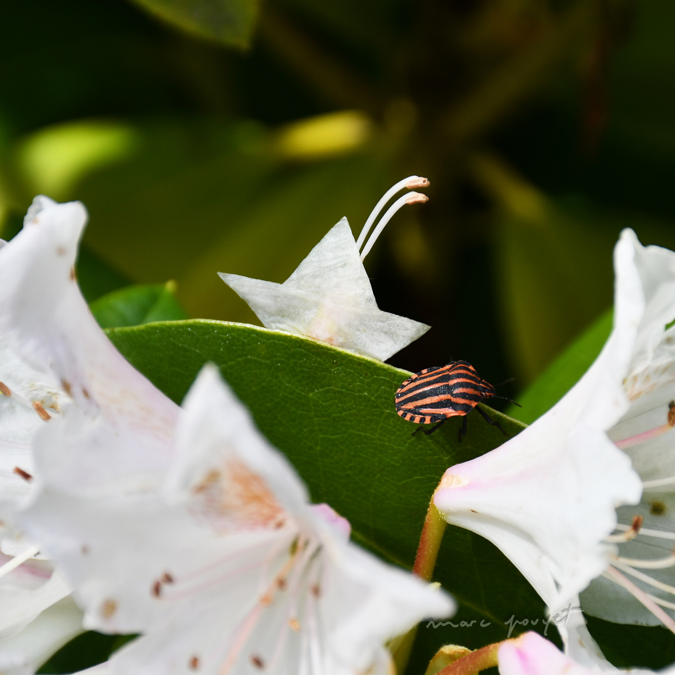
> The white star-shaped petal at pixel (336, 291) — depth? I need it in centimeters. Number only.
12.4
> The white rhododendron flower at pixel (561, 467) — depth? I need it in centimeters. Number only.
11.0
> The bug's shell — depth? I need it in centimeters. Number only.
12.1
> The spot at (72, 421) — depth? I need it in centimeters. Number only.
11.5
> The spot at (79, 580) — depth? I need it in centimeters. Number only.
10.8
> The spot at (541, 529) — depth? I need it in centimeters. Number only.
11.1
